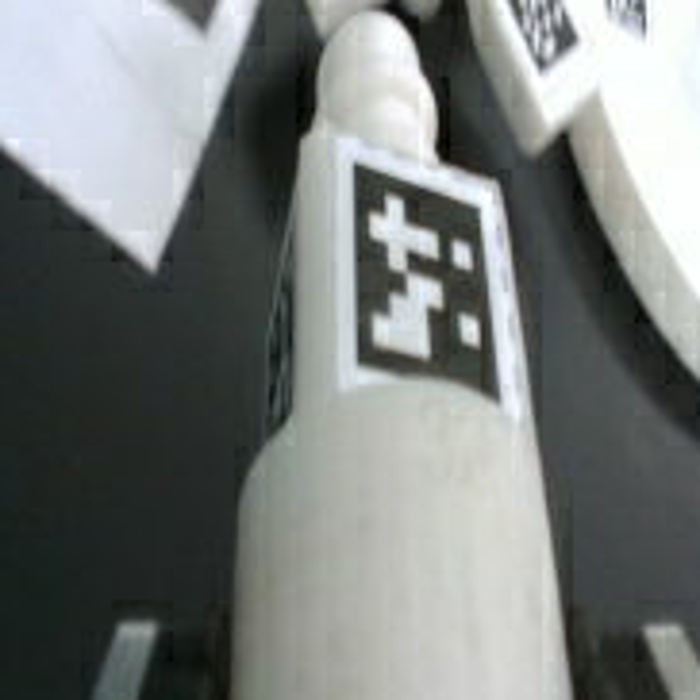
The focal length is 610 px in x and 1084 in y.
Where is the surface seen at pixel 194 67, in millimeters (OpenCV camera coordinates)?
(-52, -53, 204)

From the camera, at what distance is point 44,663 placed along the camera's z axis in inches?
6.09

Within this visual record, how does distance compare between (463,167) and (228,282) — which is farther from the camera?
(463,167)

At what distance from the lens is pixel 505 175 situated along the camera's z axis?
0.23 metres

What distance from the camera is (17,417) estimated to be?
0.17 metres

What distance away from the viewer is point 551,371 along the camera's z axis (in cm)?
21.2

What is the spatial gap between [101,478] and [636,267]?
187 millimetres

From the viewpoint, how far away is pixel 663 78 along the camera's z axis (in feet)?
0.84

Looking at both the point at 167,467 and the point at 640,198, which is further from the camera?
the point at 640,198

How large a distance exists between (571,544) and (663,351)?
0.209ft

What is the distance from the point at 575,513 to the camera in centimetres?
20.1

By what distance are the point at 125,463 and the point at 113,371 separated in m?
0.02

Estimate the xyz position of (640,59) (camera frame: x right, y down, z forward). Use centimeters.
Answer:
(12.3, -6.9, 25.4)

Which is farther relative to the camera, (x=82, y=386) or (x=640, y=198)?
(x=640, y=198)

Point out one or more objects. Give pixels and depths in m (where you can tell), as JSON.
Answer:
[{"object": "marker board", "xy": [101, 78], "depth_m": 0.195}, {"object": "leg", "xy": [409, 463]}]

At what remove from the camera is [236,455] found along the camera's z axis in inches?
7.01

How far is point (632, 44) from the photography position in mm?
256

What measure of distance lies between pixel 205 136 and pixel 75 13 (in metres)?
0.05
